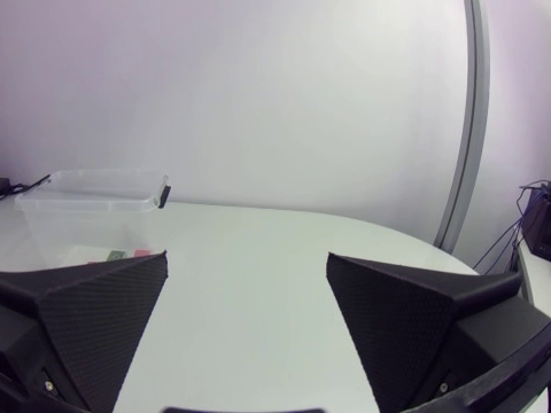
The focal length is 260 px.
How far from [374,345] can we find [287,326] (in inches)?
13.58

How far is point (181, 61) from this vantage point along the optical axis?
24.70 inches

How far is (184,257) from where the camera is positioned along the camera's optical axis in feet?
1.713

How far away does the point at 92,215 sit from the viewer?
1.070 ft

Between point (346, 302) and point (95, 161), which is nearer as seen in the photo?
point (346, 302)

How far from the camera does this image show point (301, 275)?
1.667 feet

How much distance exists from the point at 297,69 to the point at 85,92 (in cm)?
68.7

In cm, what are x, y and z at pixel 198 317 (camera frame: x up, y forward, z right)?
(-17.8, 37.7, -11.9)

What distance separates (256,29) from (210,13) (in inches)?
5.64

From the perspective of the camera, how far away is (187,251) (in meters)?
0.545

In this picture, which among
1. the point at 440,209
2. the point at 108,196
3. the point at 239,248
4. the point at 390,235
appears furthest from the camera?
the point at 440,209

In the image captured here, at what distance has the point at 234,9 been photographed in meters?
0.574

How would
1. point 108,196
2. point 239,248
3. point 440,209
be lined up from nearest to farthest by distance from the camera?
1. point 108,196
2. point 239,248
3. point 440,209

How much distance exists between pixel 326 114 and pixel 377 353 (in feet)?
2.393

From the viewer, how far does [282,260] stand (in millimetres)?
554

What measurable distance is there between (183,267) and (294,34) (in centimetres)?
66.3

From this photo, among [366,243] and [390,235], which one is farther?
[390,235]

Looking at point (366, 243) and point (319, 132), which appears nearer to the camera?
point (366, 243)

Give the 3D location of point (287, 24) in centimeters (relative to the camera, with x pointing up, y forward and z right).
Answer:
(50.6, 60.2, 4.6)

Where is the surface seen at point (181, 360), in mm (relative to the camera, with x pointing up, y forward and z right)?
(-212, 293, -120)

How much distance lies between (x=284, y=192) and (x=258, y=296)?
0.422 metres

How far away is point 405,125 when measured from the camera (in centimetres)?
73.7

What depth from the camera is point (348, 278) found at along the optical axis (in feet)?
0.293
